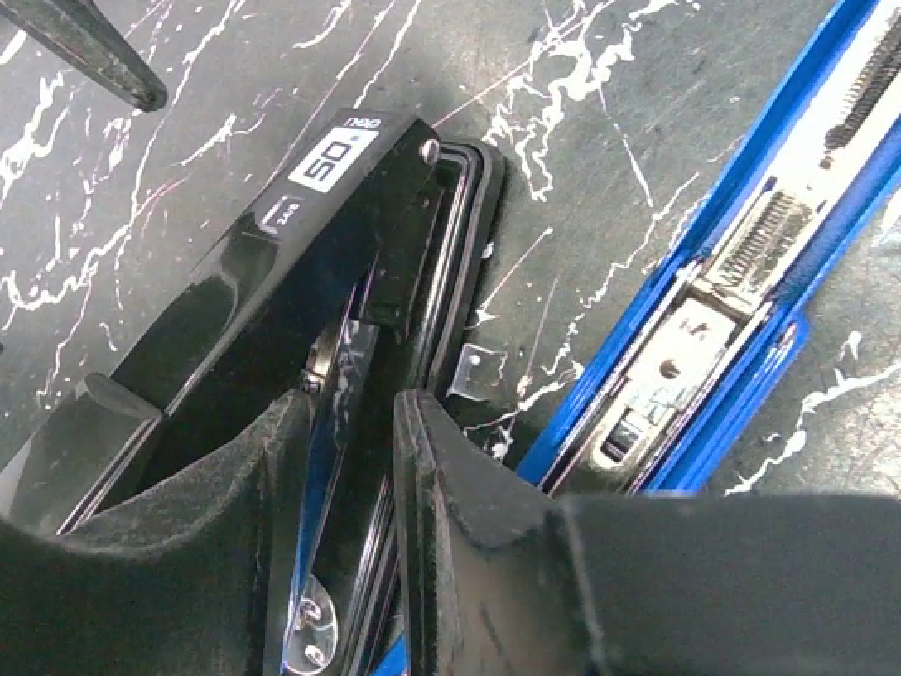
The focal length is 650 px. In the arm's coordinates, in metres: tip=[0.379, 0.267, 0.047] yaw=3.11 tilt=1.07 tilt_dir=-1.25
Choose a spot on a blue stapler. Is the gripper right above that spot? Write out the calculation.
Blue stapler: pixel (713, 330)
Spot straight below the gripper: (353, 402)
Offset right in the image ≈ 0.075 m
Offset up in the image ≈ 0.013 m
Image right, in the arm's axes = (cos(yaw), sin(yaw)) = (cos(3.11), sin(3.11)) = (-1.000, 0.032)
Image up, in the arm's axes = (-sin(yaw), cos(yaw)) = (-0.032, -1.000)
Move = offset right × image right + offset up × image up = 0.075 × (-1.000, 0.032) + 0.013 × (-0.032, -1.000) = (-0.075, -0.011) m
Target = tip + move = (0.379, 0.267) + (-0.075, -0.011) = (0.304, 0.256) m
Length of the move = √((-0.075)² + (-0.011)²) = 0.076 m
Lined up (within 0.02 m)? 0.076 ≥ 0.02, so no
